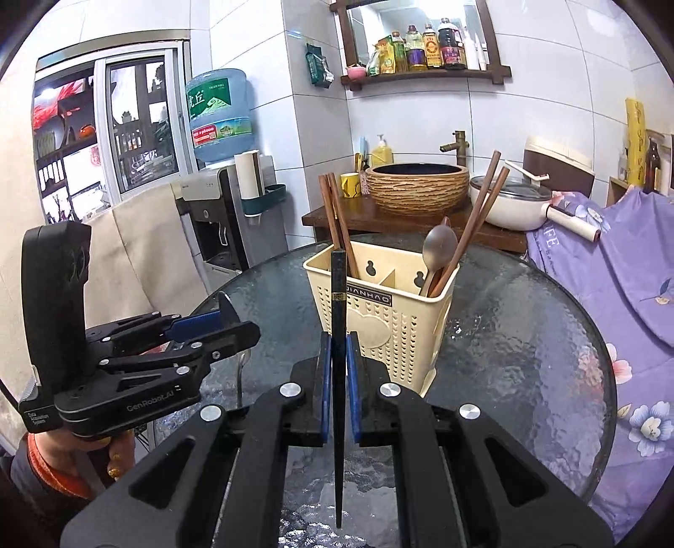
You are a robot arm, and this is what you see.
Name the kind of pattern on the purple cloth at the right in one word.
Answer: Floral
Distance of the black chopstick at (x=338, y=304) relative to the surface at (x=135, y=204) (cm)?
Answer: About 111.5 cm.
Say the depth of the spoon at (x=438, y=249). Give it in cm.
Answer: 22.0 cm from the camera.
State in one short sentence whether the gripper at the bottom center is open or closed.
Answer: The gripper is closed around a black stick.
I'm trying to figure out if the black chopstick at (x=338, y=304) or the surface at (x=511, y=89) is closer to the camera. Which?
Answer: Should be the black chopstick at (x=338, y=304).
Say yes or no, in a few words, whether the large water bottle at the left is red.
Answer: No, it is blue.
Where along the depth axis is the surface at (x=306, y=152), counting from the camera (cm)?
Answer: The camera is 93.4 cm from the surface at (x=306, y=152).
